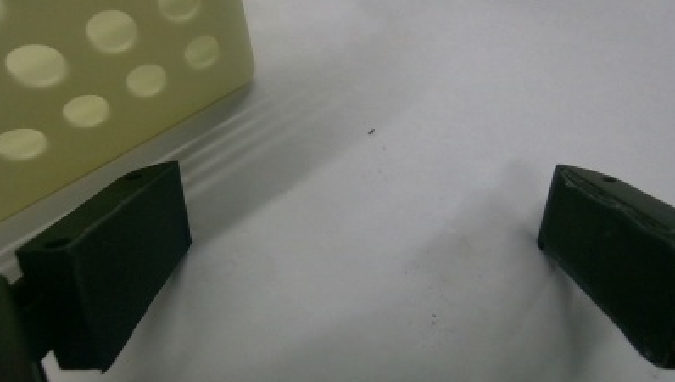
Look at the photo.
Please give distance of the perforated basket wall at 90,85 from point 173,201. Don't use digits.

Three centimetres

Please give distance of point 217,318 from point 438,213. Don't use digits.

Six centimetres

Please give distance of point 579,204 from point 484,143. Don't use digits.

Four centimetres

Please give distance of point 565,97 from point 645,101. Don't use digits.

Three centimetres

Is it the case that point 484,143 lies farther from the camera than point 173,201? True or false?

True

